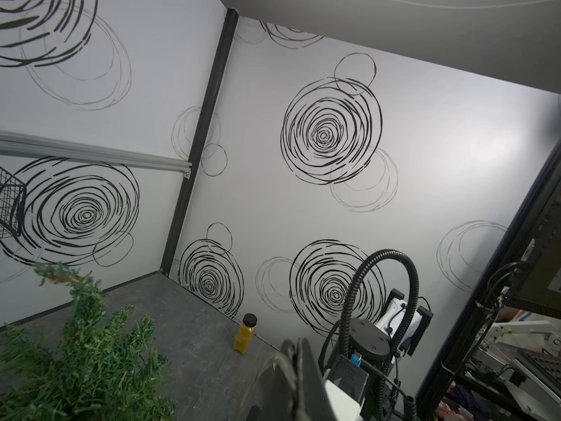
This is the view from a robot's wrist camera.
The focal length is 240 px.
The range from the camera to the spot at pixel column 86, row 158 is 604 mm.
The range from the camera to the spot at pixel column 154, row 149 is 786 mm.
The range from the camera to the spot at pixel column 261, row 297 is 874 mm.
